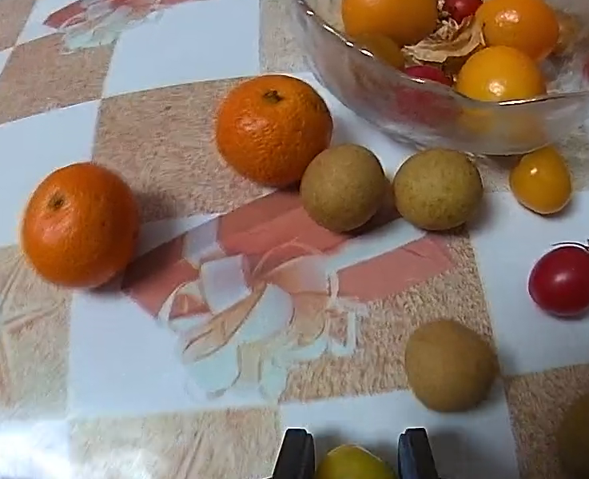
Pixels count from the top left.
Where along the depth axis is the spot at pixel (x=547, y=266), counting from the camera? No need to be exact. 13 cm.
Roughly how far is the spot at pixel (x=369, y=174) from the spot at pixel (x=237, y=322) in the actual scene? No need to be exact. 6 cm.
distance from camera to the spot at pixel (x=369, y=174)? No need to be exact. 14 cm.
